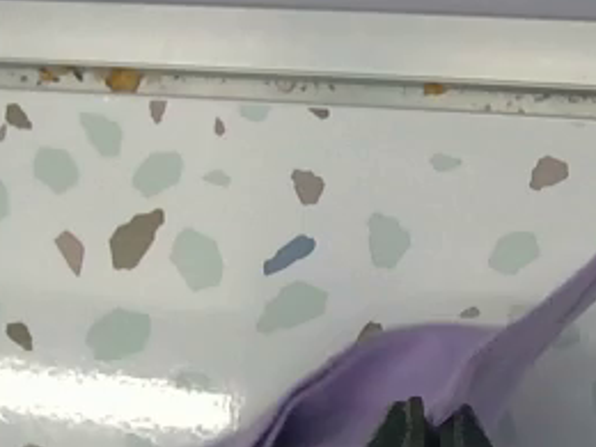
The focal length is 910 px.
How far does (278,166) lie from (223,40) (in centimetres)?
5.3

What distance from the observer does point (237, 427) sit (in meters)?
0.25

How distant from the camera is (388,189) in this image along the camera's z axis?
0.25m

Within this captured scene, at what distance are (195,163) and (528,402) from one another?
0.382 feet

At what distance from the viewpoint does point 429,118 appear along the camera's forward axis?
0.831 ft

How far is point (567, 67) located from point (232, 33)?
10.4 centimetres

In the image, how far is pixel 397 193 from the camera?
0.25 m

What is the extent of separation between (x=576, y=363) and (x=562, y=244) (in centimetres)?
3.2

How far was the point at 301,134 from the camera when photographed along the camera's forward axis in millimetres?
263

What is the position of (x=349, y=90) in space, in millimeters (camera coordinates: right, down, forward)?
(16, -40, 280)

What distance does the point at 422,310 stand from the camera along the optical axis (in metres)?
0.24

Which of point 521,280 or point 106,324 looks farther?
point 106,324

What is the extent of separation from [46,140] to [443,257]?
124 mm

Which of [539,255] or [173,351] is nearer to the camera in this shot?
[539,255]

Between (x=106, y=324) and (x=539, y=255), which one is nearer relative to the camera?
(x=539, y=255)

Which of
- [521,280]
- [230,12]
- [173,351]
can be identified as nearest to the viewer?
[521,280]

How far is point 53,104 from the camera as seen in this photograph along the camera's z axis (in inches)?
11.30

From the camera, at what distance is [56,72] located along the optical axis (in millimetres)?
302

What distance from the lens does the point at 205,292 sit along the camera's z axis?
0.26 meters

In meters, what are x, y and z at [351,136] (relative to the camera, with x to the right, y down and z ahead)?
(0.016, -0.024, 0.259)

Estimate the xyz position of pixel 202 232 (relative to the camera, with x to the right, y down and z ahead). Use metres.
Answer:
(-0.026, 0.003, 0.265)

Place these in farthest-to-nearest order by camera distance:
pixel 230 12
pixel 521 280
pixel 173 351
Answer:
pixel 230 12, pixel 173 351, pixel 521 280

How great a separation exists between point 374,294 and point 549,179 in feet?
0.19
